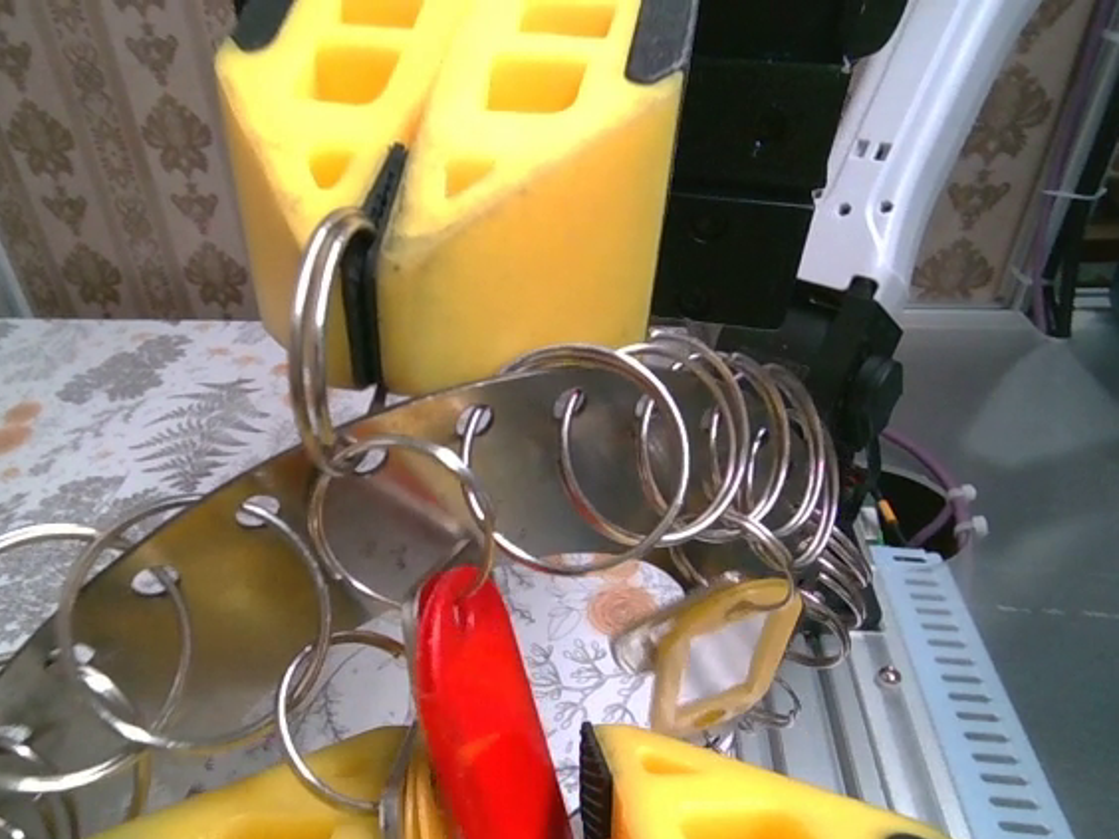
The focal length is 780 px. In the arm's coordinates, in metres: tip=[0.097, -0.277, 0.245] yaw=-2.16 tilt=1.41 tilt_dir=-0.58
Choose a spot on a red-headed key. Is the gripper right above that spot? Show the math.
Red-headed key: pixel (477, 713)
Where the gripper would land: (505, 759)
Offset right in the picture ~ -0.002 m
Offset up in the picture ~ -0.010 m, ignoring height (the point only appears above the landing spot because of the viewpoint)
Picture right, in the arm's axes = (cos(yaw), sin(yaw)) = (cos(-2.16), sin(-2.16)) = (-0.556, -0.831)
Picture up, in the arm's axes = (-sin(yaw), cos(yaw)) = (0.831, -0.556)
Move = offset right * picture right + offset up * picture up = -0.002 * (-0.556, -0.831) + (-0.010) * (0.831, -0.556) = (-0.007, 0.007) m
Target = tip + move = (0.097, -0.277) + (-0.007, 0.007) = (0.090, -0.270) m
Length of the move = sqrt((-0.007)**2 + 0.007**2) = 0.010 m
Lined up (within 0.02 m)? 0.010 < 0.02, so yes
